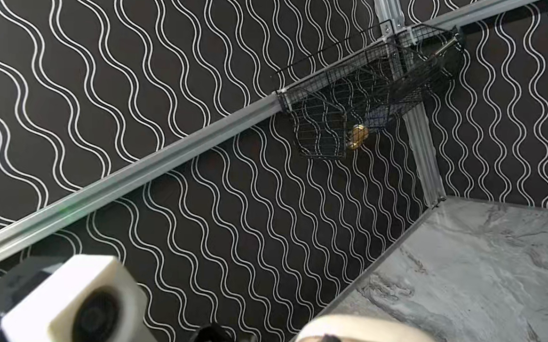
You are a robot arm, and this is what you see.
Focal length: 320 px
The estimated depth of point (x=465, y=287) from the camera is 527 mm.
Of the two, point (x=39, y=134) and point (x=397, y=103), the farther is point (x=397, y=103).
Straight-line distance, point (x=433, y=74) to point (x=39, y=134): 740 mm.
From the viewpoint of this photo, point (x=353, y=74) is 688 mm away.
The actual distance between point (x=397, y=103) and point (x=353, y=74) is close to 112 mm.
